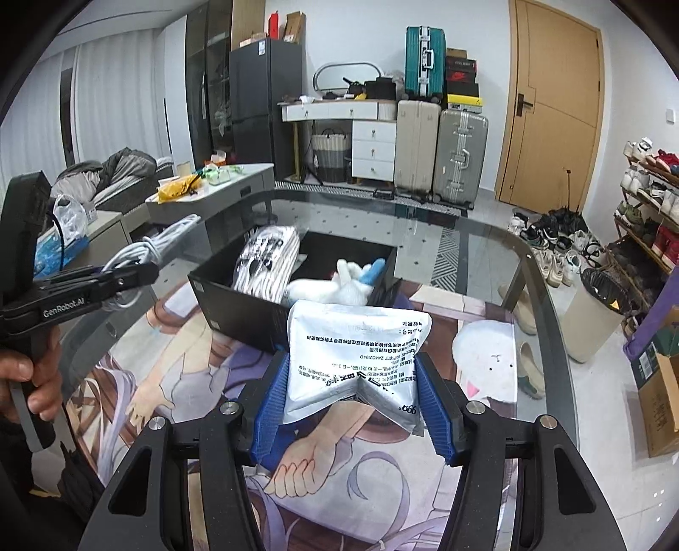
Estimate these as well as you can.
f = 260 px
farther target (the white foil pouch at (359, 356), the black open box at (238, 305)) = the black open box
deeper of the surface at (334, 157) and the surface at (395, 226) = the surface at (334, 157)
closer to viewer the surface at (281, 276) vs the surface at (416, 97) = the surface at (281, 276)
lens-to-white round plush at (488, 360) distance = 24 cm
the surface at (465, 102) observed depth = 135 cm
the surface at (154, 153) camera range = 232 cm
